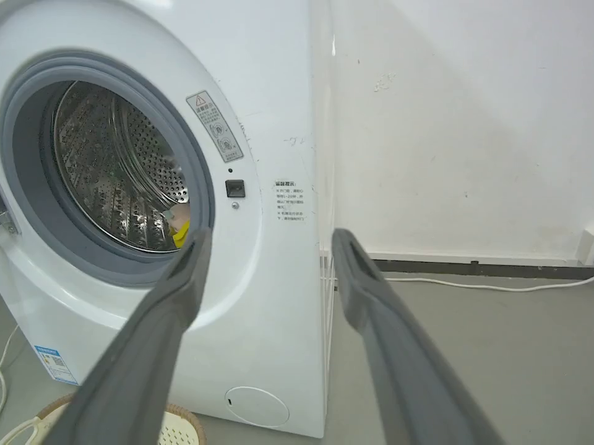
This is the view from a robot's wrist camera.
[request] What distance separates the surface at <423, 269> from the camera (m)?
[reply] Close to 0.938 m.
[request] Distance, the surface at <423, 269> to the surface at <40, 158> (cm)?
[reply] Estimated: 96.0 cm.
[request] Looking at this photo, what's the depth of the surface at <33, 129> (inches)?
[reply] I'd say 16.1 in.
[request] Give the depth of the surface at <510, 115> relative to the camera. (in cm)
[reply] Somewhere near 74.5 cm.
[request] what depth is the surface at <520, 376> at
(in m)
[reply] It's about 0.654 m away.
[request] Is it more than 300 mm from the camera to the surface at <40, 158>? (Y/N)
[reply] Y
